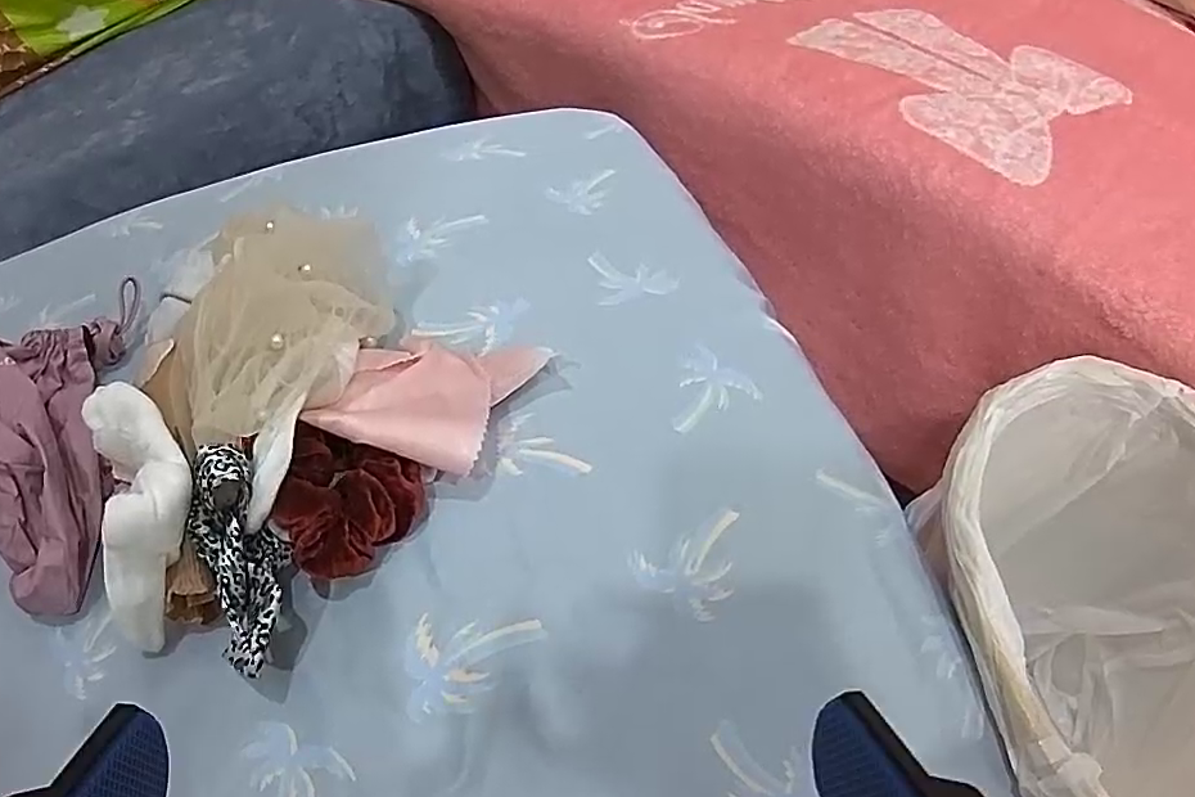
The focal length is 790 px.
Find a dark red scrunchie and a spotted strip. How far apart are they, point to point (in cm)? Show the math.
Dark red scrunchie: pixel (352, 504), depth ~ 30.0 cm
Spotted strip: pixel (243, 562), depth ~ 28.2 cm
Offset in the image plane ~ 4.4 cm
Depth offset = 30.0 - 28.2 = 1.8 cm
Total distance = sqrt(offset in the image plane**2 + depth offset**2) = sqrt(4.4**2 + 1.8**2) = 4.8 cm
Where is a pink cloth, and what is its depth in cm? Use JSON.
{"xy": [423, 401], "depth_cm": 31.7}
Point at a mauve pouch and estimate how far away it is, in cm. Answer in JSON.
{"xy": [12, 459], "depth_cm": 29.7}
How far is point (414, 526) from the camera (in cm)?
32.2
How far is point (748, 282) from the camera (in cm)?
39.8
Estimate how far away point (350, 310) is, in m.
0.311
